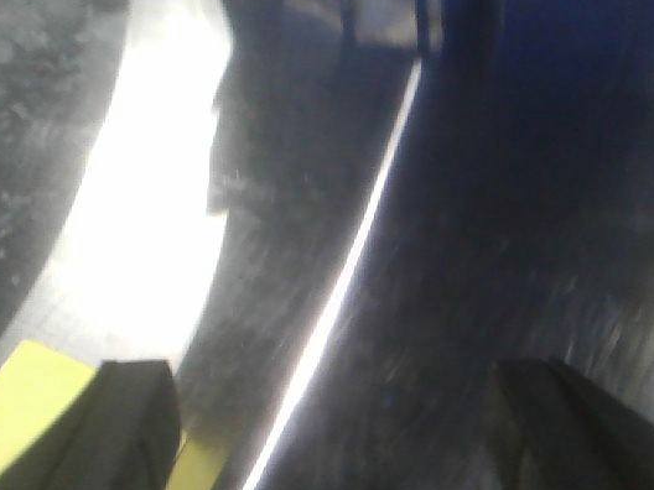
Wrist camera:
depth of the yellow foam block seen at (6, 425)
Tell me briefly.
Measured from the camera, the yellow foam block seen at (6, 425) is 21.8 cm away.
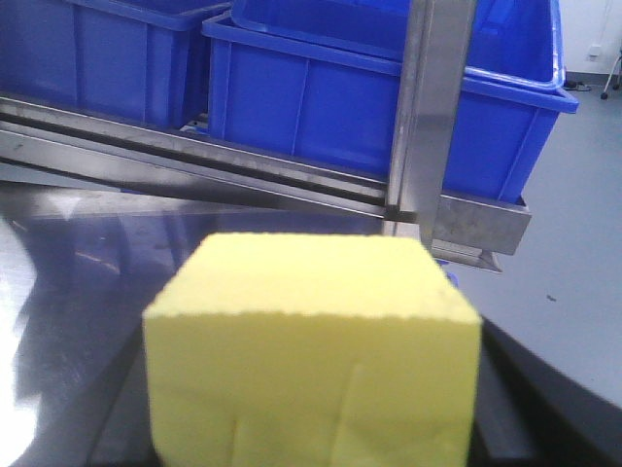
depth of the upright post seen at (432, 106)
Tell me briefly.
Measured from the camera, the upright post seen at (432, 106) is 54.7 cm away.
